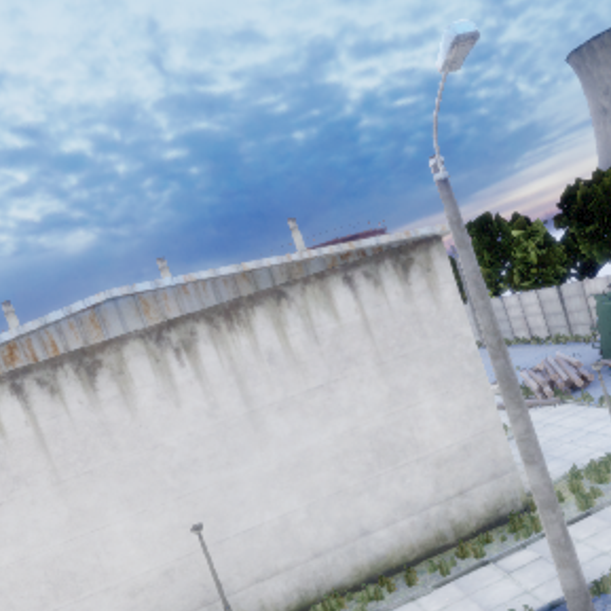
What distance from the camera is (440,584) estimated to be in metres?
15.2

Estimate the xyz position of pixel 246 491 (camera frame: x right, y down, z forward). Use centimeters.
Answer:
(-136, 460, 1654)

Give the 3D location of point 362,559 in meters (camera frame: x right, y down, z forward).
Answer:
(1.51, 6.54, 16.81)

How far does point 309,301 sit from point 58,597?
891cm

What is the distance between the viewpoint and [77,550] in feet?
52.2

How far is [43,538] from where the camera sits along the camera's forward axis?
52.0 ft

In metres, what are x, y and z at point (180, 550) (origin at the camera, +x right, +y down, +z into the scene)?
(-2.87, 5.89, 16.22)

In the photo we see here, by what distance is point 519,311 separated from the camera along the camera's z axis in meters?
50.5

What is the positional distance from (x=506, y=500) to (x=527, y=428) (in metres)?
6.58

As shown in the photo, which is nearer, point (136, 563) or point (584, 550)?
point (584, 550)

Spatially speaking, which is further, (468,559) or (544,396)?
(544,396)

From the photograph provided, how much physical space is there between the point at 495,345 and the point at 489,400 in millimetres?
6206

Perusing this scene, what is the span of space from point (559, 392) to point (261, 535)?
1735 centimetres

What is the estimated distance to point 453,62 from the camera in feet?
33.7

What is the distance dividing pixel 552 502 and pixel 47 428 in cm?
1117

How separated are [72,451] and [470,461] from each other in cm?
976

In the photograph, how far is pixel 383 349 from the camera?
17.3m

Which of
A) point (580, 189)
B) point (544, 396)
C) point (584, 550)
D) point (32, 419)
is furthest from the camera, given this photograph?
point (580, 189)

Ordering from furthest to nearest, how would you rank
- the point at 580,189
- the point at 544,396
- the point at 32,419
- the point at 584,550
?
the point at 580,189 > the point at 544,396 > the point at 32,419 > the point at 584,550

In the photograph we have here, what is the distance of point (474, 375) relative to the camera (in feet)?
57.9

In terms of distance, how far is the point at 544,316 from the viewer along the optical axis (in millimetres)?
46852

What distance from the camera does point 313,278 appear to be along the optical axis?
17.2 meters

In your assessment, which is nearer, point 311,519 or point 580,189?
point 311,519
